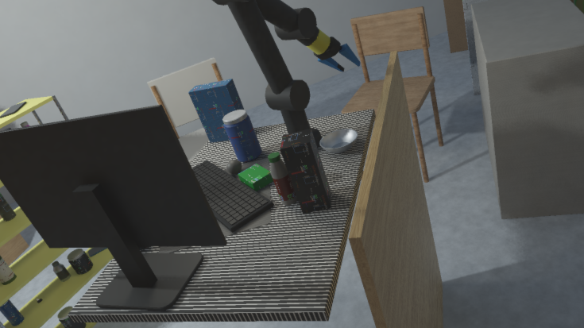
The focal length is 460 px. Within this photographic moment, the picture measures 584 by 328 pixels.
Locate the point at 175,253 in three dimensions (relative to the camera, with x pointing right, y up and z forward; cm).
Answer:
(-28.2, -21.8, 113.3)

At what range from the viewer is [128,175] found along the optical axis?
901 millimetres

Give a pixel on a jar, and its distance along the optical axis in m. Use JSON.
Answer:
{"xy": [242, 136], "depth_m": 1.416}

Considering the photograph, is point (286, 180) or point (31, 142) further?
point (286, 180)

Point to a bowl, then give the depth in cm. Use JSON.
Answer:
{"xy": [338, 140], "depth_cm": 138.8}

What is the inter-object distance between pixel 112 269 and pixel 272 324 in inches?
38.60

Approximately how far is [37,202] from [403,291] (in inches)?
32.86

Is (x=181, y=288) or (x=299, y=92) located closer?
(x=181, y=288)

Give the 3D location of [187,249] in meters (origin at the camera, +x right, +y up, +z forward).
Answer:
(-0.259, -0.212, 1.151)

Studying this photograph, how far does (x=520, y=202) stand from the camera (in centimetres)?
201.7

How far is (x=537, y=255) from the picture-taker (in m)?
1.857

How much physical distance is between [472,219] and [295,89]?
1284 millimetres

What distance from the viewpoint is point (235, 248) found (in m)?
1.093

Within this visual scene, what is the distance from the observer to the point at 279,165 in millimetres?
1136

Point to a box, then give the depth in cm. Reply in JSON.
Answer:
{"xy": [306, 171], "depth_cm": 106.9}

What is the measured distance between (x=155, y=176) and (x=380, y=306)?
0.475 metres

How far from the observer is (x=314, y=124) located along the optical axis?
1565mm

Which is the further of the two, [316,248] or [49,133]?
[316,248]

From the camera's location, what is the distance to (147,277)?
1.036 m

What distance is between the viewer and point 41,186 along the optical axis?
3.311 feet
